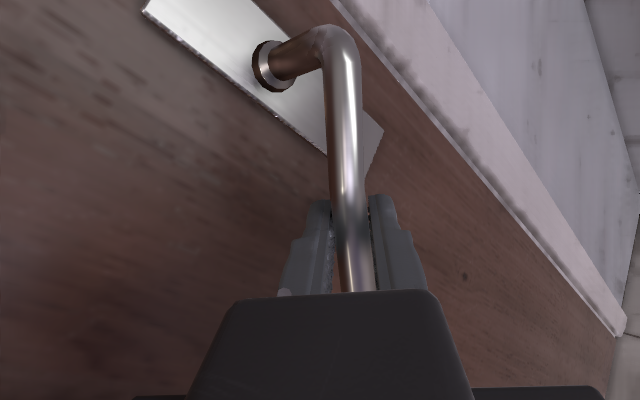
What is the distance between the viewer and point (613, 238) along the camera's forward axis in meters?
0.712

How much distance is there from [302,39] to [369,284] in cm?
11.0

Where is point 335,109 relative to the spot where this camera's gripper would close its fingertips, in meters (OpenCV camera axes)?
(-0.010, -0.041, -0.035)

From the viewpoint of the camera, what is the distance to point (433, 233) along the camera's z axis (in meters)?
0.288

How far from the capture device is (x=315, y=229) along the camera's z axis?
0.449ft

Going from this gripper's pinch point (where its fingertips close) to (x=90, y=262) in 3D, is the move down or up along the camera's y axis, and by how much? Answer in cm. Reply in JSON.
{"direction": "down", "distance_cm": 1.9}

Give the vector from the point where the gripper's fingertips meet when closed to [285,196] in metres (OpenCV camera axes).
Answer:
(-0.035, -0.008, 0.026)

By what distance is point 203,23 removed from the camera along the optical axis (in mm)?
153

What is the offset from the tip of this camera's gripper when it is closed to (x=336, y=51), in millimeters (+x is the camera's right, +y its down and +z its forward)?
(-9, -63, -38)

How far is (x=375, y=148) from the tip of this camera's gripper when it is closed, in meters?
0.077

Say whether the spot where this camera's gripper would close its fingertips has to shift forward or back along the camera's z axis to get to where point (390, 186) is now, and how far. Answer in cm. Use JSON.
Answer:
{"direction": "forward", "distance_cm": 8.1}

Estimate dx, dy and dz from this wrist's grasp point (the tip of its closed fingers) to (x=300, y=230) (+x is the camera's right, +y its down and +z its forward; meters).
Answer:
(-0.027, 0.012, 0.034)

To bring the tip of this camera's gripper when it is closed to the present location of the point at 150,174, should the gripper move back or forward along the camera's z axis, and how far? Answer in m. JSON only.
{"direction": "back", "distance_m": 0.019}

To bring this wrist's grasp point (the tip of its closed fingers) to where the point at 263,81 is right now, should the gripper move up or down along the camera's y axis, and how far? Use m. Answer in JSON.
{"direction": "up", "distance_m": 0.065}

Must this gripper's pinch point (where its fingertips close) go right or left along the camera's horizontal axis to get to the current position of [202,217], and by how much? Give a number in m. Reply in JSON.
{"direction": "left", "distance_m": 0.073}

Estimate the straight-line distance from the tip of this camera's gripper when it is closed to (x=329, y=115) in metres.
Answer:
0.053

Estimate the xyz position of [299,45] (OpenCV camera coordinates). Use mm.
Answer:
(-9, -66, 145)

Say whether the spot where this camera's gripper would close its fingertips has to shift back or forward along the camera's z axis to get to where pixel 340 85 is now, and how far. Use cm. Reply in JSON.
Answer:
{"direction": "back", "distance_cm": 3.7}
